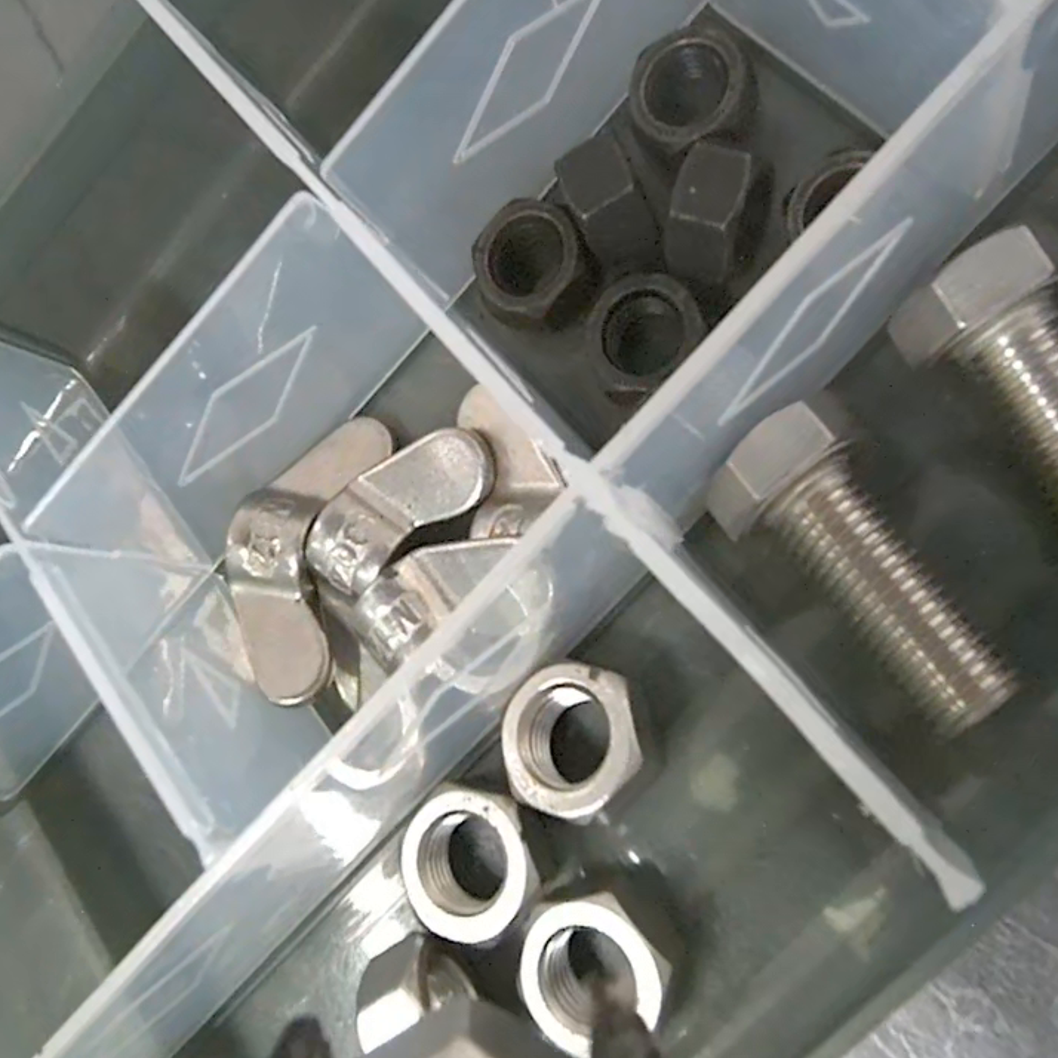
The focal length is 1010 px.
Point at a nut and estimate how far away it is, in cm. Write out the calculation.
Position in the image: (566, 717)
Endpoints: (503, 759), (638, 723)
Apparent span = sqrt((638 - 503)^2 + (759 - 723)^2) = 140 px
Actual span ≈ 2.4 cm
Depth = focal length * actual span / apparent span = 1010 * 2.4 / 140 = 17.3 cm
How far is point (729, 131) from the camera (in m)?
0.176
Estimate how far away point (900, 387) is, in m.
0.166
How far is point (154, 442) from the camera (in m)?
0.169
